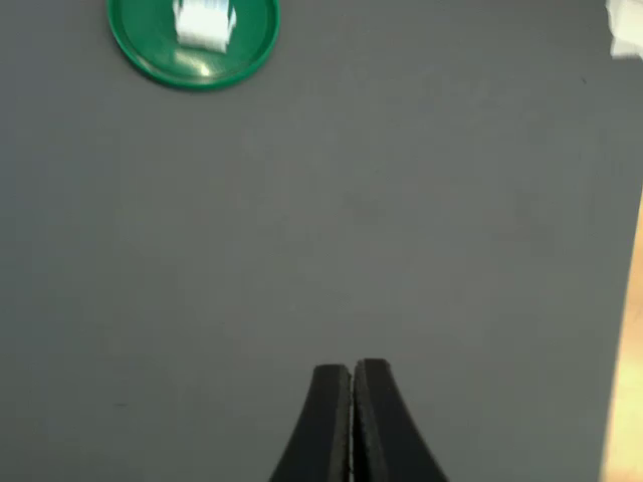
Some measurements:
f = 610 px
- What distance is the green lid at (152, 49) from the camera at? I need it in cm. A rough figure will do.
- 31 centimeters
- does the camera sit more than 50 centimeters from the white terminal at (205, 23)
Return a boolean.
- false
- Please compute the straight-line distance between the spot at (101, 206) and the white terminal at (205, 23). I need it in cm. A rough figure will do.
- 11 centimeters
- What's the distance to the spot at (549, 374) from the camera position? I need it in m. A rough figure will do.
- 0.31 meters
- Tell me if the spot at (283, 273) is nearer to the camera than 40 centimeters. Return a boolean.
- true
